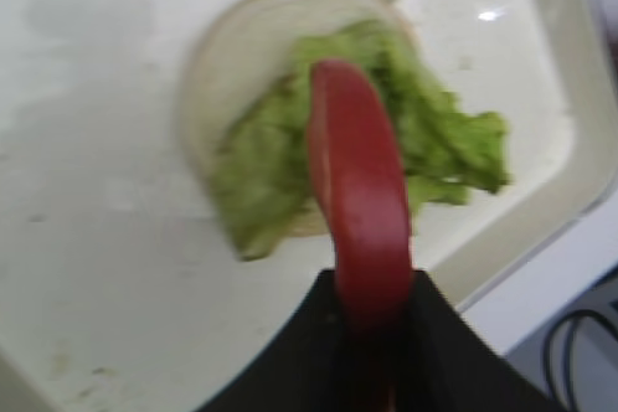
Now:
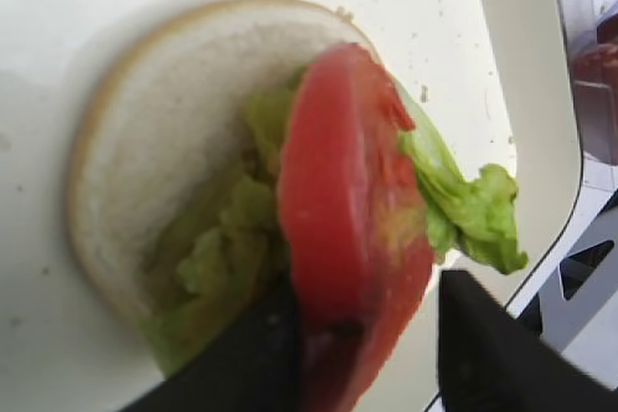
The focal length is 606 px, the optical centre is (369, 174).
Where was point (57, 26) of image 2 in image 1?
[188, 0]
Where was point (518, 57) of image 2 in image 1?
[561, 35]
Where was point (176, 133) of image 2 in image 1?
[250, 65]
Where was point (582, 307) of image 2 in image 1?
out of view
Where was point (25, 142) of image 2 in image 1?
[167, 68]
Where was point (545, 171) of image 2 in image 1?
[600, 140]
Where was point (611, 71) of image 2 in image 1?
out of view
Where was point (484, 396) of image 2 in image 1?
on the gripper
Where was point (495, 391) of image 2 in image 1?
on the gripper
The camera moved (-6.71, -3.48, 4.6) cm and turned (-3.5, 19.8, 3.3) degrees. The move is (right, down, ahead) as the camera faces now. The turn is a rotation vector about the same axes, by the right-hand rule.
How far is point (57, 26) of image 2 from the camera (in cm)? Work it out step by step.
Match in image 1: (188, 0)
Lens distortion: small
Corrected for the turn = (188, 0) rotated by (3.5, -19.8, -3.3) degrees = (-100, -60)
Disparity in x = -100 - 57 = -157 px
Pixels from centre = -100 - 369 = -469 px
Depth = (focal length × move right - pixels from centre × move ahead) / disparity = (606 × (-6.71) - (-469) × 4.6) / (-157) = (-4066.26 - (-2157.4)) / (-157) = -1908.86 / (-157) = 12.2 cm
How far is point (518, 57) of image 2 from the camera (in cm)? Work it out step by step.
Match in image 1: (561, 35)
Lens distortion: small
Corrected for the turn = (561, 35) rotated by (3.5, -19.8, -3.3) degrees = (338, -2)
Disparity in x = 338 - 518 = -180 px
Pixels from centre = 338 - 369 = -31 px
Depth = (focal length × move right - pixels from centre × move ahead) / disparity = (606 × (-6.71) - (-31) × 4.6) / (-180) = (-4066.26 - (-142.6)) / (-180) = -3923.66 / (-180) = 21.8 cm
